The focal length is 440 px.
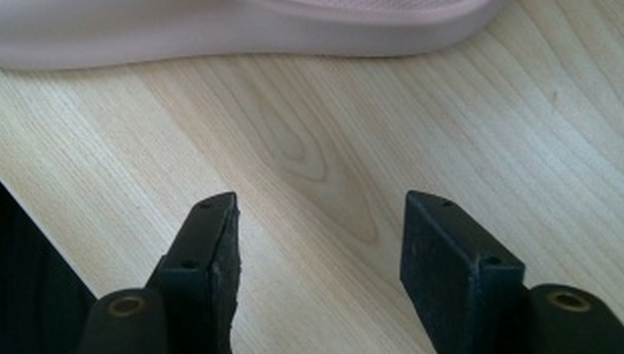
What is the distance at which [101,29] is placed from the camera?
0.164 metres

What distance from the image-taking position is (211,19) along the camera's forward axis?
168 mm

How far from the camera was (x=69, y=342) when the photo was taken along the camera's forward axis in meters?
0.262

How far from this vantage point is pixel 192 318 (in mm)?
71

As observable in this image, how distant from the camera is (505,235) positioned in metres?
0.202

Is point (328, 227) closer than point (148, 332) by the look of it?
No

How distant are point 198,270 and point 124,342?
16 mm

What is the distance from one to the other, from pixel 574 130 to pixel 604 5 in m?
0.055

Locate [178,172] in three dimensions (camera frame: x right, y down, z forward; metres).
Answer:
(-0.061, -0.002, 0.198)

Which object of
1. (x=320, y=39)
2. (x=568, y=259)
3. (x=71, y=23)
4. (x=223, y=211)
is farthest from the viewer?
(x=568, y=259)

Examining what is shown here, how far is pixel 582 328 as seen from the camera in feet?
0.207

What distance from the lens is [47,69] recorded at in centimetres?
18.5

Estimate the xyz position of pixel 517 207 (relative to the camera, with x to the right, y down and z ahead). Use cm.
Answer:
(9.2, 1.4, 20.2)

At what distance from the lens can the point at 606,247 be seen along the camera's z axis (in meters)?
0.203

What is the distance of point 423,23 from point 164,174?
0.418 ft

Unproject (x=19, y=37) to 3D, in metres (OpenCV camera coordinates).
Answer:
(-0.112, -0.053, 0.162)

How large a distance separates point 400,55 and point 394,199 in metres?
0.063

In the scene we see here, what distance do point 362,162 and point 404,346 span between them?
87 mm

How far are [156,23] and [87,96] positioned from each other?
0.059 metres

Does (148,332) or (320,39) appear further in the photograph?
(320,39)

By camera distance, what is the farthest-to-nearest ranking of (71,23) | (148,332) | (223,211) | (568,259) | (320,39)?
1. (568,259)
2. (320,39)
3. (71,23)
4. (223,211)
5. (148,332)

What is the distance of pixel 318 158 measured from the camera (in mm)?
200

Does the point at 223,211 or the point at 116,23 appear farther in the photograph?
the point at 116,23
